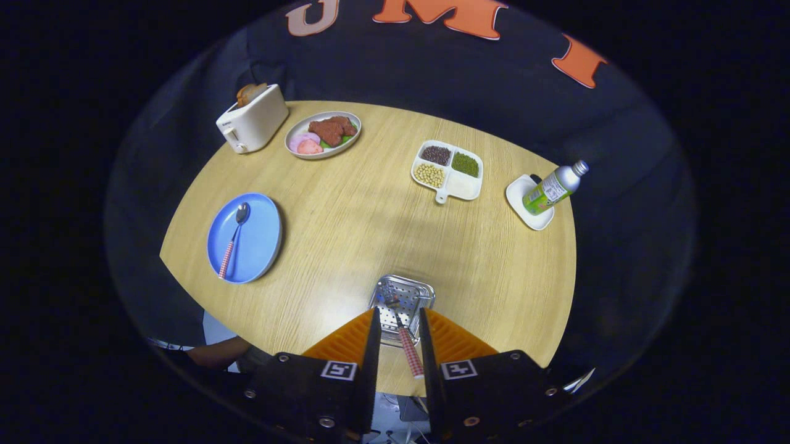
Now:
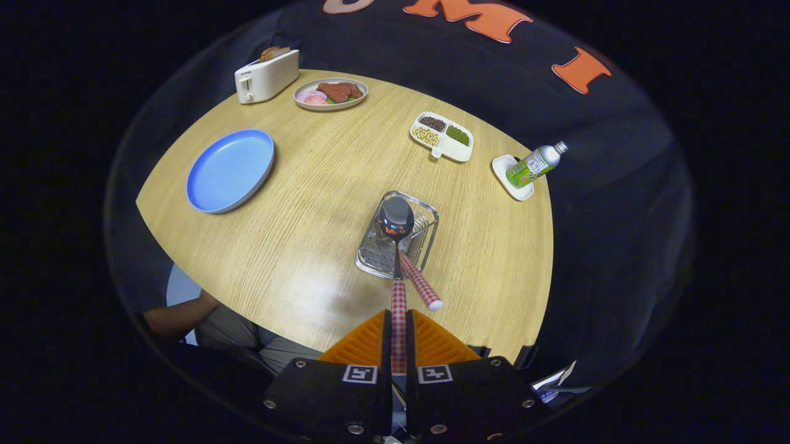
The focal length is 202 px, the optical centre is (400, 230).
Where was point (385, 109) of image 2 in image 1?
[383, 144]
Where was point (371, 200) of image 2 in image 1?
[378, 262]
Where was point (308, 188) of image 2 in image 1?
[317, 253]
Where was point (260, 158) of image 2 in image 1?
[269, 227]
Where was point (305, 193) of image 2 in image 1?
[314, 259]
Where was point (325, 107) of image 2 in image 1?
[319, 155]
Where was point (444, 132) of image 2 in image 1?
[449, 164]
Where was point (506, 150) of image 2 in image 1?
[521, 168]
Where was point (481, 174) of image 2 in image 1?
[494, 207]
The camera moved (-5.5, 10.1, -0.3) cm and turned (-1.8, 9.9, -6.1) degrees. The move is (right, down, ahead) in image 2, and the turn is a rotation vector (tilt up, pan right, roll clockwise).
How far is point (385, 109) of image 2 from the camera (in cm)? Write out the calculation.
Match in image 1: (383, 144)
Lens distortion: too large to triangulate
Depth by eye ~ 43.7 cm
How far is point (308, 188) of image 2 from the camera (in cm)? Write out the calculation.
Match in image 1: (317, 253)
Lens distortion: too large to triangulate
Depth by eye ~ 31.8 cm
